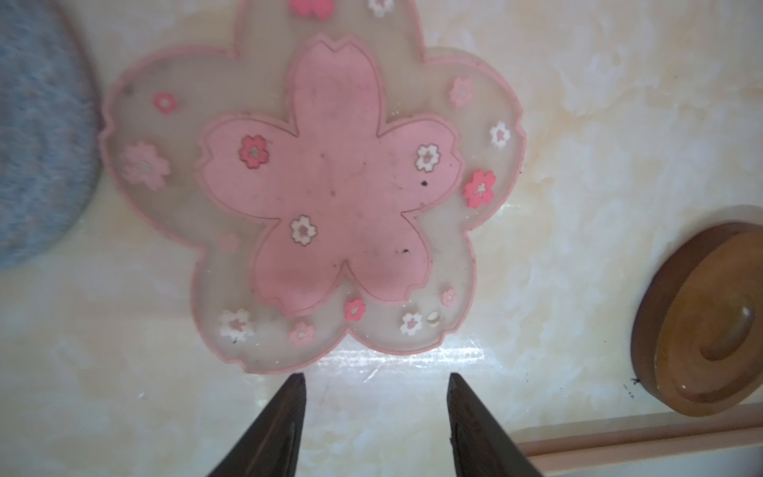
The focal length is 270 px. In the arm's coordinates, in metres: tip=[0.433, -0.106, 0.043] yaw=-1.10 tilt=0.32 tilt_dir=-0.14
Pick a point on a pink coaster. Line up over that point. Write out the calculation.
Pink coaster: pixel (330, 186)
Where the gripper would land: (365, 337)
Offset right in the picture ≈ -0.014 m
Offset up in the picture ≈ 0.065 m
Picture right, in the arm's axes = (cos(yaw), sin(yaw)) = (cos(-1.10), sin(-1.10)) = (0.454, -0.891)
Picture up, in the arm's axes = (-sin(yaw), cos(yaw)) = (0.891, 0.454)
Move = offset right × picture right + offset up × picture up = -0.014 × (0.454, -0.891) + 0.065 × (0.891, 0.454) = (0.052, 0.042) m
Target = tip + move = (0.433, -0.106) + (0.052, 0.042) = (0.485, -0.064) m
Length of the move = √(0.052² + 0.042²) = 0.067 m
Lined up to begin with (within 0.02 m)? 0.067 ≥ 0.02, so no
